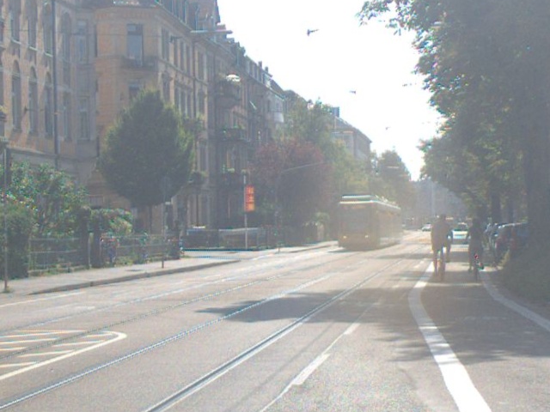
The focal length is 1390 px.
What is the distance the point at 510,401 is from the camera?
11408 millimetres

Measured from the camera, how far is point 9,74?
61.6m

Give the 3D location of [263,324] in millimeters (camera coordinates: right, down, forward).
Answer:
(-182, 1702, 20827)

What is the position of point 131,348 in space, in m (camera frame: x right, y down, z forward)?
(-1.82, 1.71, 17.49)

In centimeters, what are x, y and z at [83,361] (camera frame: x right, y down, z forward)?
(-219, 170, 1579)

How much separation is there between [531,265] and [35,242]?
22.6m

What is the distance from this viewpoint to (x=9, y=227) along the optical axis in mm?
42098

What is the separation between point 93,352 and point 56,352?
0.49 m

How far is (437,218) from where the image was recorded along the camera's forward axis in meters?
38.2

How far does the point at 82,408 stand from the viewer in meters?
11.7

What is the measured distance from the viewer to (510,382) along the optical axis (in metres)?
12.8

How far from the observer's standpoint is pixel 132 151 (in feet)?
250

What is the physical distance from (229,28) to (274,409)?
139 feet

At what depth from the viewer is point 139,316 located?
2386 cm

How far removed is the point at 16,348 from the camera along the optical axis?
17845 mm

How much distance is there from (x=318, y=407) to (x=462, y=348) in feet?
16.8
